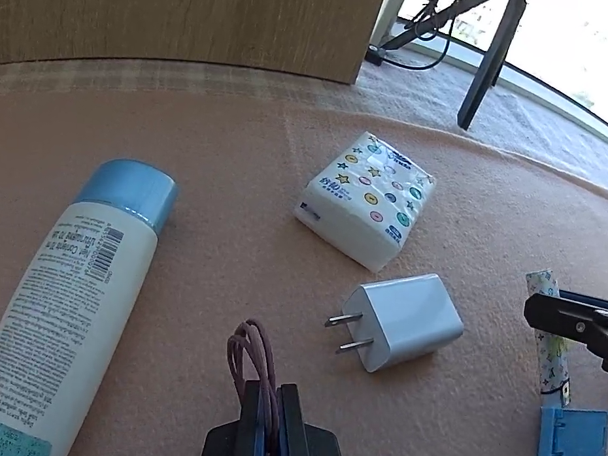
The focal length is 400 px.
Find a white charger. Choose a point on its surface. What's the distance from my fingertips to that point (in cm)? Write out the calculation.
Where the fingertips would meet: pixel (269, 390), depth ≈ 13.1 cm
White charger: pixel (400, 320), depth ≈ 16.2 cm
Forward = object depth - fingertip depth = 16.2 - 13.1 = 3.1 cm
Right of the fingertips ≈ 5.5 cm
Down from the fingertips ≈ -2.0 cm
Straight-line distance = √(forward² + right² + down²) = √(3.1² + 5.5² + (-2.0)²) = 6.6 cm
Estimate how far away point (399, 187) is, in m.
0.199
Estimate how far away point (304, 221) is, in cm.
20.1
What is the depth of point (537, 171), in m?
0.326
